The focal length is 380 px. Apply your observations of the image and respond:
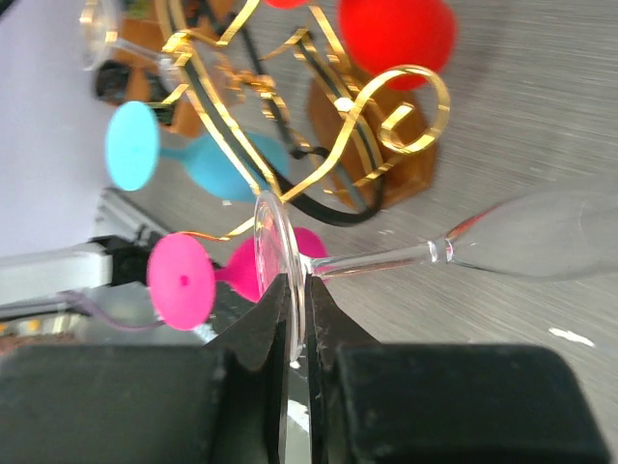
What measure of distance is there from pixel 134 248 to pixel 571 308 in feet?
1.92

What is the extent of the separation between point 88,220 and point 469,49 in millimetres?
838

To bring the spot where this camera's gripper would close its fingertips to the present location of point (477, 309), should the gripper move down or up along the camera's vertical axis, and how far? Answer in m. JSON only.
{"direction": "down", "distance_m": 0.062}

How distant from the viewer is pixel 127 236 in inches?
31.87

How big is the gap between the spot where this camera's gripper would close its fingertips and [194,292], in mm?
165

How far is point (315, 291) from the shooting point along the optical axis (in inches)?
4.71

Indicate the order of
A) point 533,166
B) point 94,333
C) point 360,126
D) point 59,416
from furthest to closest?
point 94,333, point 360,126, point 533,166, point 59,416

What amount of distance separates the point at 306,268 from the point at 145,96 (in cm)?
71.7

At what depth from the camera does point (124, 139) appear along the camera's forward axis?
12.96 inches

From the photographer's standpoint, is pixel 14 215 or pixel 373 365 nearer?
pixel 373 365

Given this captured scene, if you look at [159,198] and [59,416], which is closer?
[59,416]

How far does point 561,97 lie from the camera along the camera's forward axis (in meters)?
0.37

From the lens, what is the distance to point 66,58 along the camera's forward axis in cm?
70.9

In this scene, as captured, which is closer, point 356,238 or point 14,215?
point 356,238

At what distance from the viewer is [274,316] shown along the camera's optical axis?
0.10 metres

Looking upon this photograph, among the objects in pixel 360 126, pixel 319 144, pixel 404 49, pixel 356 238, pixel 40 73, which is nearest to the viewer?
pixel 404 49

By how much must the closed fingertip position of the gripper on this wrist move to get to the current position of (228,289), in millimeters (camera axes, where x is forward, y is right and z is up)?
(484, -124, -71)

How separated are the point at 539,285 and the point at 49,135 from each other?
2.821 ft

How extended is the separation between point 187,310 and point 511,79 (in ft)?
1.29

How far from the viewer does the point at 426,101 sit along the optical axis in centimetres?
44.8

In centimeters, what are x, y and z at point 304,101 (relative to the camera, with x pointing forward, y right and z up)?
(55.1, 0.1, 19.7)

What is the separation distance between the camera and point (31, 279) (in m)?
0.49

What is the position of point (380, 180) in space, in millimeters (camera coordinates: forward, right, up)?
(438, 89, 65)

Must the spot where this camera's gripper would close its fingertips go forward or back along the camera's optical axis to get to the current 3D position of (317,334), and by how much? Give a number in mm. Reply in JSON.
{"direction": "back", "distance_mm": 63}

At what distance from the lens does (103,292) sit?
34.26 inches

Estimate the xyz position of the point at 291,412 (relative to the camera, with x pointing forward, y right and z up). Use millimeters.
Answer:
(553, -19, -257)

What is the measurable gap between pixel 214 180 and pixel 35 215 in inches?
24.00
